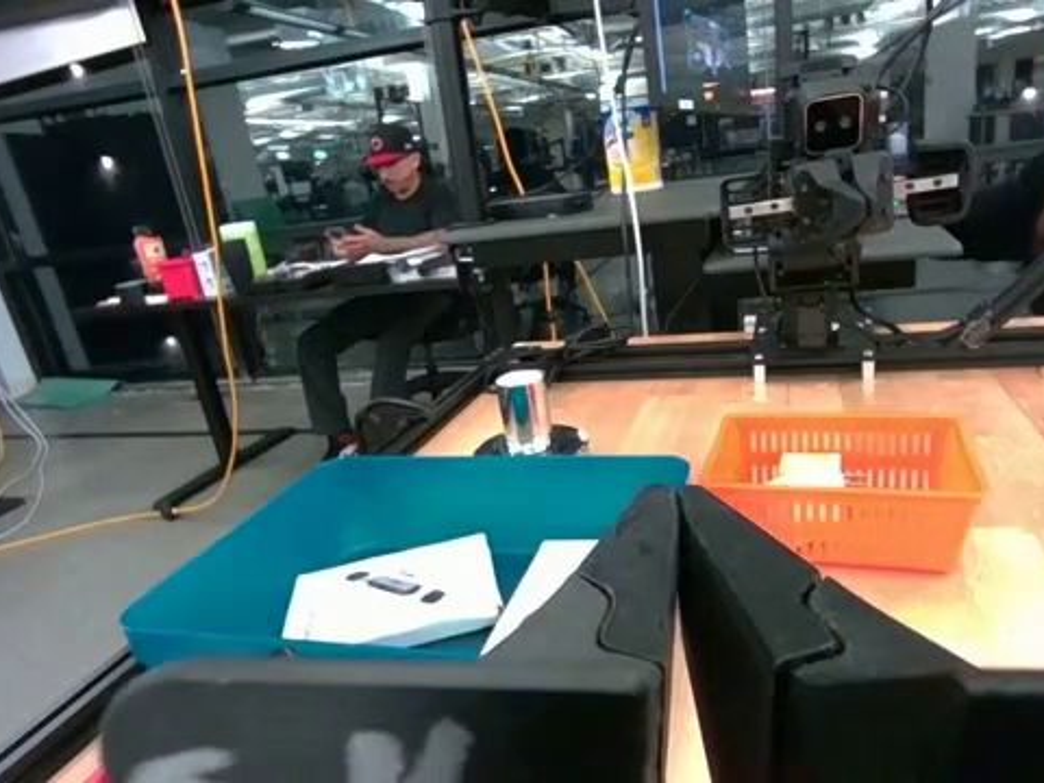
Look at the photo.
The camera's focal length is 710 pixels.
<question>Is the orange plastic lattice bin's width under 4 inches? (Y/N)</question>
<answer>N.</answer>
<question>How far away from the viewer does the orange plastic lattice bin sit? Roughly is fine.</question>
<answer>About 15 inches from the camera.</answer>
